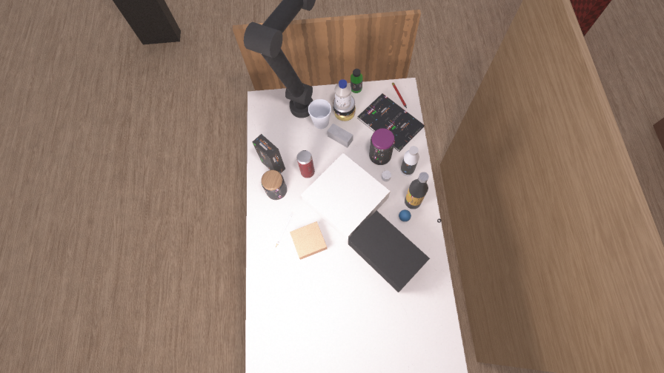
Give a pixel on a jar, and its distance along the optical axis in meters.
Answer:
(382, 146), 1.380 meters

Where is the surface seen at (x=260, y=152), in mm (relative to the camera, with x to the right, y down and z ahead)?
(-248, -119, 1397)

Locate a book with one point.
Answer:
[391,120]

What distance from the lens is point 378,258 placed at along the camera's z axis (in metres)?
1.304

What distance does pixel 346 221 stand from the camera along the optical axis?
1359mm

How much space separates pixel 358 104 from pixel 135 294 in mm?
1698

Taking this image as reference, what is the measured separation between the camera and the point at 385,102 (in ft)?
5.227

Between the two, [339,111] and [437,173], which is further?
[437,173]

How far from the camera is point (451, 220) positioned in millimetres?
2357

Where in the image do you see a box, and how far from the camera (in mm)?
(268, 154), 1355 mm

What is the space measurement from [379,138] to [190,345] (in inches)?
63.13

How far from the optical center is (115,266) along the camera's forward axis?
93.07 inches

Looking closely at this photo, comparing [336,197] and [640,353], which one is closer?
[640,353]

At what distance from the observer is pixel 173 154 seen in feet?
8.603

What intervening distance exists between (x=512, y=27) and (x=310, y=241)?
1026mm

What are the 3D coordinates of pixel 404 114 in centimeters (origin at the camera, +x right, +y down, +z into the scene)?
(28.4, -28.2, 157.0)

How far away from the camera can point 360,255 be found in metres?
1.376

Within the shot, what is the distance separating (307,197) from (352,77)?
513 mm

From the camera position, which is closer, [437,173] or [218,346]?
[218,346]

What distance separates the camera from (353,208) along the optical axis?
4.513 feet
